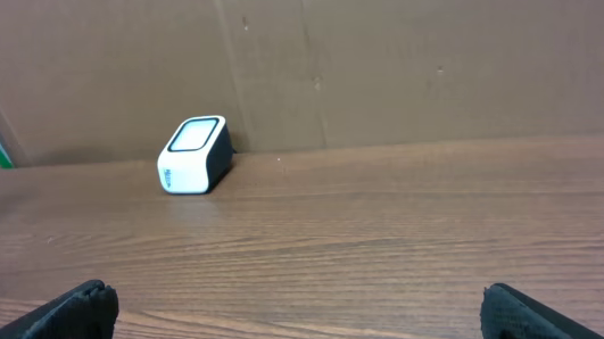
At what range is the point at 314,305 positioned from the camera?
1.110 ft

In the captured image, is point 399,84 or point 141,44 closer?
point 399,84

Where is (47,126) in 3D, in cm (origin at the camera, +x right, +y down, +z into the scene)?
(-56.9, -9.5, 82.4)

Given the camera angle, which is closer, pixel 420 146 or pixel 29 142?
pixel 420 146

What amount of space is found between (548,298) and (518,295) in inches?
10.82

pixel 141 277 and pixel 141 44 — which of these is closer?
pixel 141 277

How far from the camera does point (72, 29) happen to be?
69.0 centimetres

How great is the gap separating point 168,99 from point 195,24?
15.8 cm

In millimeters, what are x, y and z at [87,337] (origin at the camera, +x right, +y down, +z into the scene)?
(-47, 37, 80)

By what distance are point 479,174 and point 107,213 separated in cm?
55.6

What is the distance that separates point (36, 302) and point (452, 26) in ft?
2.077

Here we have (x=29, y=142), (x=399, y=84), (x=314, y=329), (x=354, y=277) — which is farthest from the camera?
(x=29, y=142)

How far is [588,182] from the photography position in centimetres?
42.9

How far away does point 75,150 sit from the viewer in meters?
0.835

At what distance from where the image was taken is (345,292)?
0.346m

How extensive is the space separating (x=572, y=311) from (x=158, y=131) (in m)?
0.707

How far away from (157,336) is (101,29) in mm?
579

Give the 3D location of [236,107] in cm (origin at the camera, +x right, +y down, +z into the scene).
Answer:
(-12.0, -11.3, 67.4)

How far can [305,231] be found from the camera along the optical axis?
1.462 feet

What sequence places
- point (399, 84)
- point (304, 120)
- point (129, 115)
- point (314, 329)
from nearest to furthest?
1. point (314, 329)
2. point (399, 84)
3. point (304, 120)
4. point (129, 115)

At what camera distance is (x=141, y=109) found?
734mm

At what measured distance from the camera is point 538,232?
14.49 inches

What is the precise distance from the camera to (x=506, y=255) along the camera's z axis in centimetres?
34.9
